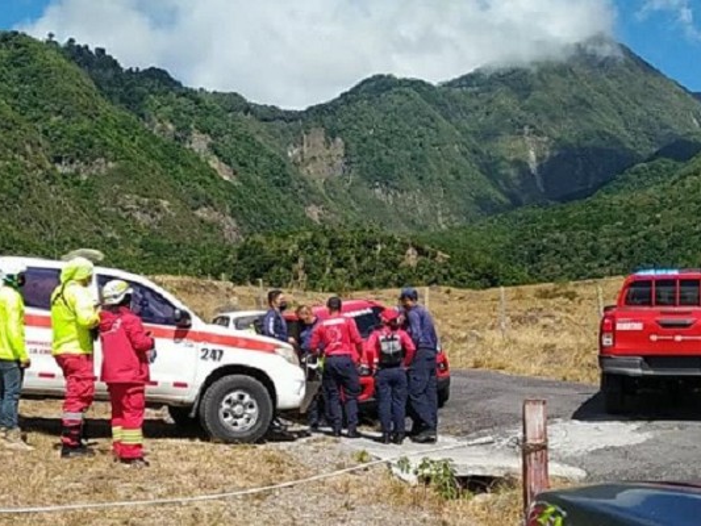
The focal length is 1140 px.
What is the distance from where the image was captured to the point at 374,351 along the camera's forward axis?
490 inches

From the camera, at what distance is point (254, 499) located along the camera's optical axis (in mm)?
8850

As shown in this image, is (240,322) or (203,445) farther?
(240,322)

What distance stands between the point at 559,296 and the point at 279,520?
4220 centimetres

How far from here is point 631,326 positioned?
13.4m

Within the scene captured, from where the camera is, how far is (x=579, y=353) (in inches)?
927

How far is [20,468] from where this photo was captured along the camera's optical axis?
9.35 m

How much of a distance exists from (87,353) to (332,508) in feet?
8.72

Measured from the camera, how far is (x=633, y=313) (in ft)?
44.1

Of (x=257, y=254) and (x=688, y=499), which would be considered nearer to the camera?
(x=688, y=499)

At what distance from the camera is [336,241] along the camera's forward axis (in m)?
79.1

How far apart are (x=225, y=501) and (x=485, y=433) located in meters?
5.02

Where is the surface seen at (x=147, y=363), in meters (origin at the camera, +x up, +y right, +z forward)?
(-0.89, -1.80, 10.08)

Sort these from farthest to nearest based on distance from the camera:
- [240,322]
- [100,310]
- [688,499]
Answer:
[240,322]
[100,310]
[688,499]

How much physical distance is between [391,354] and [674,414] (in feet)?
14.4

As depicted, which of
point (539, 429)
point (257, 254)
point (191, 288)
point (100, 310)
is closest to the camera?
point (539, 429)

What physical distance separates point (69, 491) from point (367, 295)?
40.2m

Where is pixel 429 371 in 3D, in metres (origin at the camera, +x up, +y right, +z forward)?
(-1.15, 0.84, 12.04)

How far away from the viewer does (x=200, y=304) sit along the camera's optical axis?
43.0 m

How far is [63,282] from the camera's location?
9925mm

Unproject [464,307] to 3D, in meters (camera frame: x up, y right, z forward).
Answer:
(-1.72, 4.46, 44.22)

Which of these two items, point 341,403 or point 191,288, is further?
point 191,288

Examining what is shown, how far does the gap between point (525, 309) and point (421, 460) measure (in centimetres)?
2863
